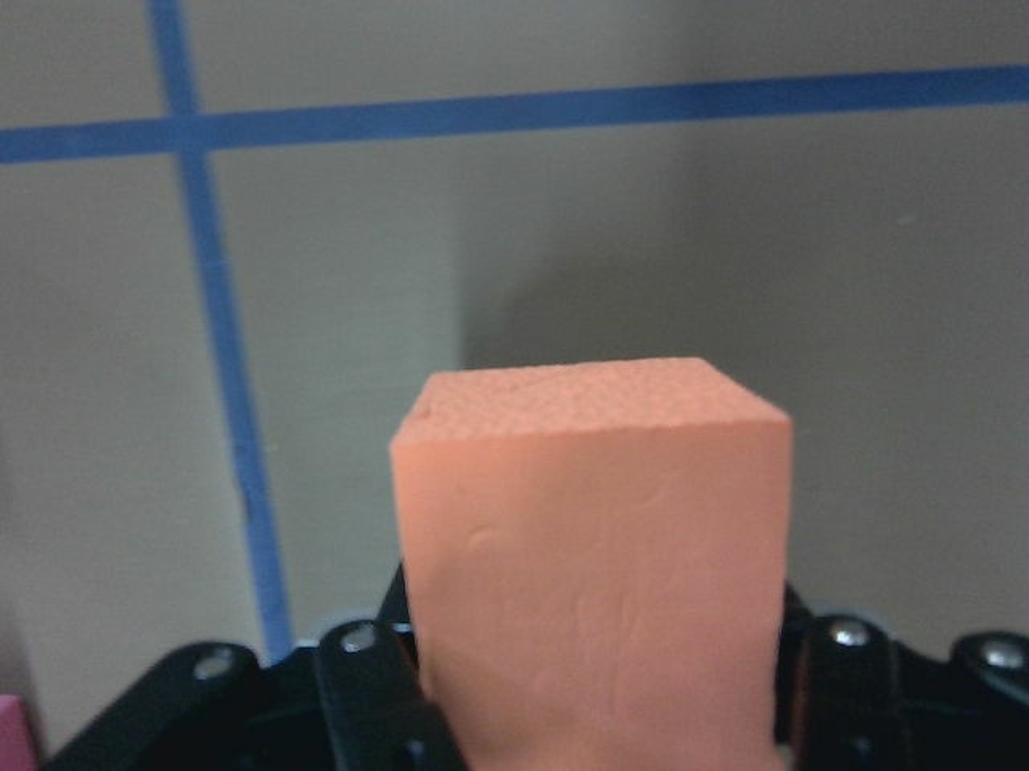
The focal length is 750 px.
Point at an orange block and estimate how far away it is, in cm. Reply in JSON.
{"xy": [595, 509], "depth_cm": 11.6}
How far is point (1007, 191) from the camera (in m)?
0.21
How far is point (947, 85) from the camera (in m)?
0.20
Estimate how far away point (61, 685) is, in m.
0.25
